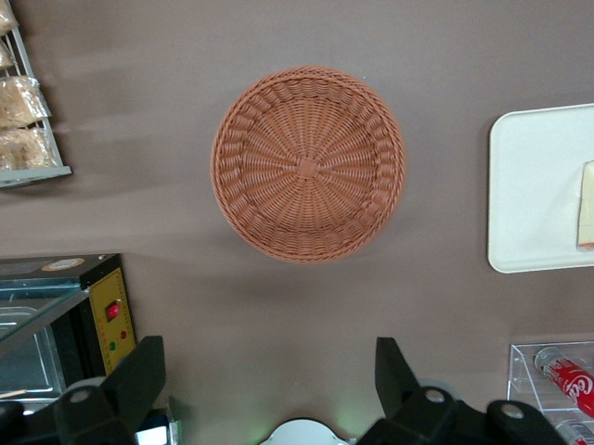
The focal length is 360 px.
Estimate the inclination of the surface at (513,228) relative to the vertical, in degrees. 90
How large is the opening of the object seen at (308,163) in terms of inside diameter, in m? 0.273
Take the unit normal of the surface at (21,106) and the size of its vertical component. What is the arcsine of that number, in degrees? 78
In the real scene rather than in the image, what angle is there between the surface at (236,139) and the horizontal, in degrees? 56
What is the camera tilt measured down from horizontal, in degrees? 77
